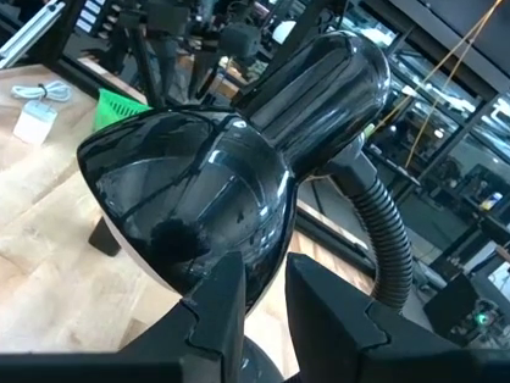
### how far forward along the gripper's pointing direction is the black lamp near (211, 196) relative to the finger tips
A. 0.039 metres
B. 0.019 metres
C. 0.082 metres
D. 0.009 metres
C.

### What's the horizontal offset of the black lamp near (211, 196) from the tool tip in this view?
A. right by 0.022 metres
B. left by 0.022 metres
B.

